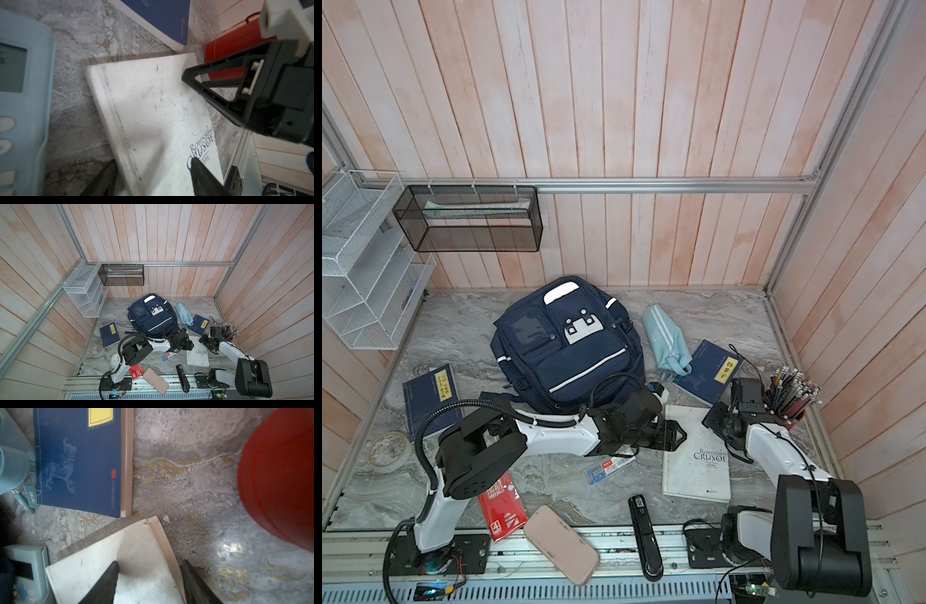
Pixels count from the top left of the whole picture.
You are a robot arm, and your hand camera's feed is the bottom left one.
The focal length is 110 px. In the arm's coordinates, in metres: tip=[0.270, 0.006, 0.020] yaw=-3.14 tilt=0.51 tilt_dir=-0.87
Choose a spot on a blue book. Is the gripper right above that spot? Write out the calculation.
Blue book: pixel (81, 463)
Going straight down, the gripper lands at: (148, 566)
Gap right in the image ~ -0.070 m
Gap up in the image ~ 0.086 m
Image right, in the arm's axes = (cos(yaw), sin(yaw)) = (cos(-3.14), sin(-3.14)) = (-1.000, -0.002)
Image up, in the arm's axes = (-sin(yaw), cos(yaw)) = (0.002, -1.000)
Move = gap right * image right + gap up * image up = -0.070 * (-1.000, -0.002) + 0.086 * (0.002, -1.000) = (0.070, -0.086) m
Goal = tip + move = (0.270, 0.006) + (0.070, -0.086) = (0.340, -0.080) m
Distance to move = sqrt(0.070**2 + (-0.086)**2) = 0.111 m
Lined up (within 0.02 m)? 0.111 >= 0.02, so no
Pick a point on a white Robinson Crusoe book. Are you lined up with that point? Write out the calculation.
White Robinson Crusoe book: pixel (105, 560)
Going straight down, the gripper lands at: (148, 566)
Gap right in the image ~ -0.040 m
Gap up in the image ~ 0.000 m
Image right, in the arm's axes = (cos(yaw), sin(yaw)) = (cos(-3.14), sin(-3.14)) = (-1.000, -0.002)
Image up, in the arm's axes = (-sin(yaw), cos(yaw)) = (0.002, -1.000)
Move = gap right * image right + gap up * image up = -0.040 * (-1.000, -0.002) + 0.000 * (0.002, -1.000) = (0.040, 0.000) m
Goal = tip + move = (0.270, 0.006) + (0.040, 0.000) = (0.310, 0.006) m
Distance to move = sqrt(0.040**2 + 0.000**2) = 0.040 m
Lined up (within 0.02 m)? 0.040 >= 0.02, so no
